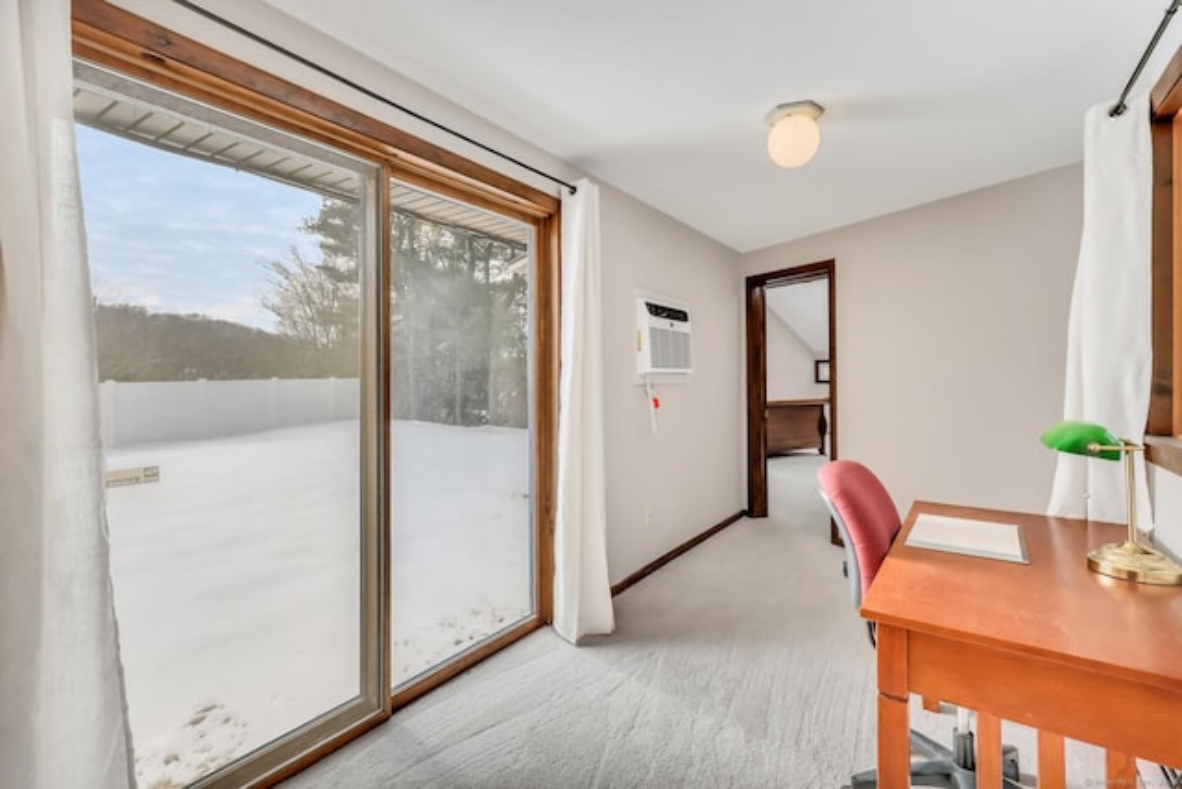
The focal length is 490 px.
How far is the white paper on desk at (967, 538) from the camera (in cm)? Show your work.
Edges: (905, 537), (1026, 554)
Actual span ≈ 36.7 cm
Span in the image = √((1026 − 905)² + (554 − 537)²) = 122 px
Depth = focal length × actual span / span in the image = 490 × 36.7 / 122 = 147.4 cm
